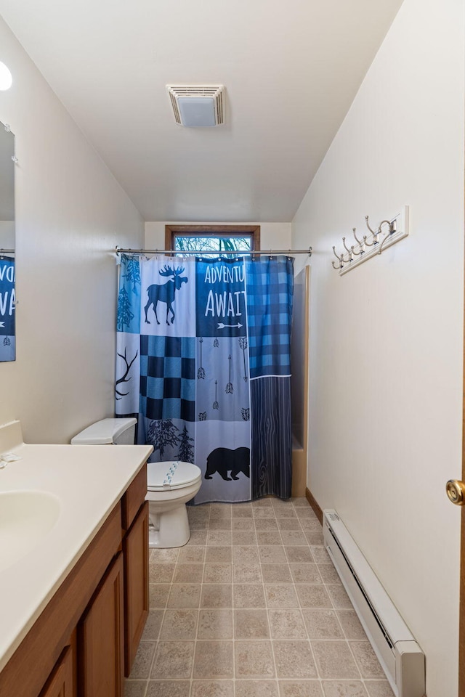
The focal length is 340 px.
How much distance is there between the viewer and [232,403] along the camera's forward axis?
2482 mm

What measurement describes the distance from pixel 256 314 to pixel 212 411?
2.58ft

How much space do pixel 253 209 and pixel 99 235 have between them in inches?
55.1

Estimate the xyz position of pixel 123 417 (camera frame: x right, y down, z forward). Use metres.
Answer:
(-0.78, 0.49, 2.40)

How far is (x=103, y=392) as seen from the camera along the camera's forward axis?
2184 millimetres

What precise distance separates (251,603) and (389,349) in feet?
4.29

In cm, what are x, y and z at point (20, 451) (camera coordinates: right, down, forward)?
(-78, 38, 124)

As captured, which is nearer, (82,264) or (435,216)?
(435,216)

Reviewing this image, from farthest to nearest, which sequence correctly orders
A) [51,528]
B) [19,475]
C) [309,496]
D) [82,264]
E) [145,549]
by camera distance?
1. [309,496]
2. [82,264]
3. [145,549]
4. [19,475]
5. [51,528]

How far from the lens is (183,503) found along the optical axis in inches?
77.9

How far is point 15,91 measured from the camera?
1.30m

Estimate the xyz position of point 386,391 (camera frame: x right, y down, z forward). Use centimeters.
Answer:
(59, 17, 130)

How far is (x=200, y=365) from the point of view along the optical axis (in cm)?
247

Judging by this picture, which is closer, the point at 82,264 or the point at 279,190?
the point at 82,264

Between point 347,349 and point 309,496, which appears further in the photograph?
point 309,496

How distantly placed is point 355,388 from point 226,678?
1237 millimetres

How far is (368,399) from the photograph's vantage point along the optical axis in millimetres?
1472

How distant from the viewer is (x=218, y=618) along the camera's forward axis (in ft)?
4.82

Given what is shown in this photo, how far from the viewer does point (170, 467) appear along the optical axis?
6.91ft

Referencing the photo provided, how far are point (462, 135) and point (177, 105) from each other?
4.32ft

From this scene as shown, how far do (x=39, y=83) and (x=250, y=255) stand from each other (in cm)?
157

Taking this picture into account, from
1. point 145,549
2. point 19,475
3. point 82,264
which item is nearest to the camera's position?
point 19,475

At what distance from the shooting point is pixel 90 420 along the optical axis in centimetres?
197
